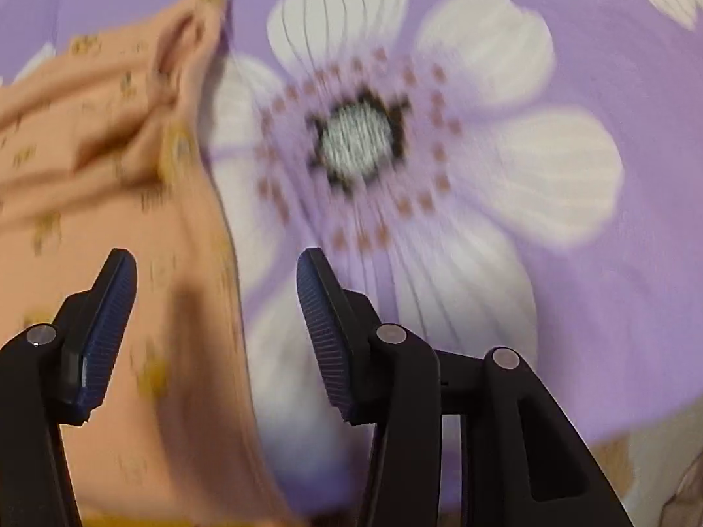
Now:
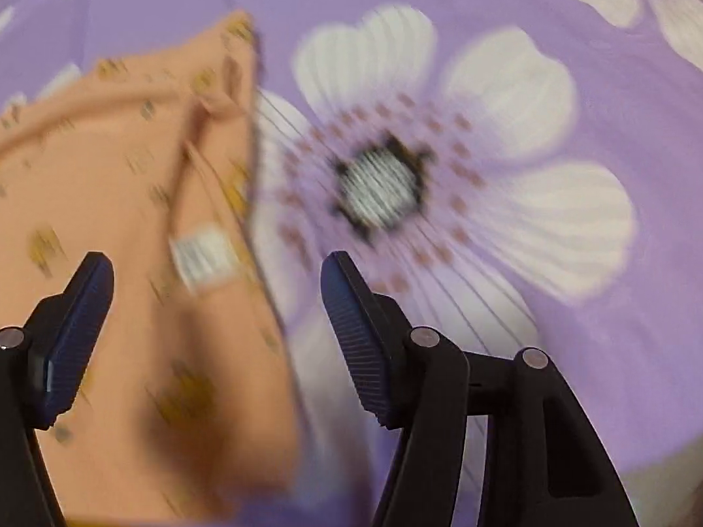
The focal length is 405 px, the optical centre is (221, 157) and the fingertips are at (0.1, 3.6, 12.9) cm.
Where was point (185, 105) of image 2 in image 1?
[160, 75]
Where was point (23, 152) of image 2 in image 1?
[1, 136]
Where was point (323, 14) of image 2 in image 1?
out of view
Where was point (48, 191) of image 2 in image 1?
[26, 171]
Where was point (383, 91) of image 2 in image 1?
[357, 48]
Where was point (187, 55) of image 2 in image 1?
[159, 26]
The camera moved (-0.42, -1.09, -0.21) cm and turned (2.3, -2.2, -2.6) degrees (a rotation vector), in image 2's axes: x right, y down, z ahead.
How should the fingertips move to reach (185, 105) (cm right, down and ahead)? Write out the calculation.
In image 1: (160, 75)
Lens distortion: too large to triangulate
Depth by eye ≈ 23.3 cm
Right of the camera = (x − centre x) × depth / focal length = (185 − 221) × 23.3 / 405 = -2.1 cm
Down from the camera = (y − centre y) × depth / focal length = (105 − 157) × 23.3 / 405 = -3.0 cm
From the fingertips = (right, down, depth) − fingertips = (-2.1, -3.0, 23.3) − (0.1, 3.6, 12.9) = (-2.2, -6.6, 10.4) cm
Between the fingers? no
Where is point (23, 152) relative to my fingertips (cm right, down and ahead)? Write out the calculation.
In image 1: (1, 136)
Lens distortion: too large to triangulate
Depth by eye ≈ 28.2 cm
Right of the camera ≈ -15.1 cm
Down from the camera ≈ -0.4 cm
From the fingertips = (right, down, depth) − fingertips = (-15.1, -0.4, 28.2) − (0.1, 3.6, 12.9) = (-15.2, -4.0, 15.3) cm
Between the fingers? no
